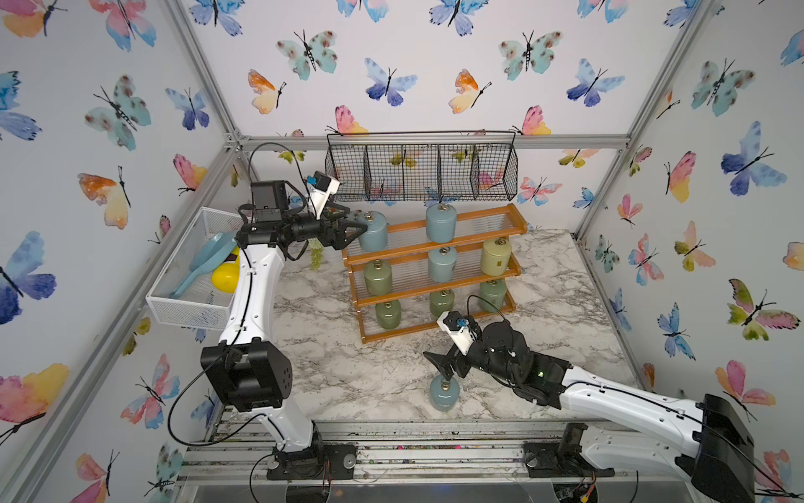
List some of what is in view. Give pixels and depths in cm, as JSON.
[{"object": "yellow-green canister", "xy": [495, 256], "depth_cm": 87.1}, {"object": "aluminium base rail", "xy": [451, 452], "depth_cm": 77.7}]
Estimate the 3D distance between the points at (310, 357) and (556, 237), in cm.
99.5
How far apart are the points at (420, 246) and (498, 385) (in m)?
0.442
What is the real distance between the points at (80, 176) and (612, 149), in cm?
128.5
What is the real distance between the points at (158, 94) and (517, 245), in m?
1.143
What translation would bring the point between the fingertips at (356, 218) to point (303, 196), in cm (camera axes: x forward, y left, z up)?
-9.9, 9.0, 3.0
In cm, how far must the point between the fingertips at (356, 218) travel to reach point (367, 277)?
17.2
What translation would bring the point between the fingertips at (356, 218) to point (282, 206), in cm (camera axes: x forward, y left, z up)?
-12.0, 12.6, 0.4
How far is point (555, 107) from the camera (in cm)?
90.1
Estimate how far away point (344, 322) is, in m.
0.999
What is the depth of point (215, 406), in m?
0.883
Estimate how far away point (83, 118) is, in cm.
56.0
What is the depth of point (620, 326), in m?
1.033
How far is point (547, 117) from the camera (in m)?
0.921
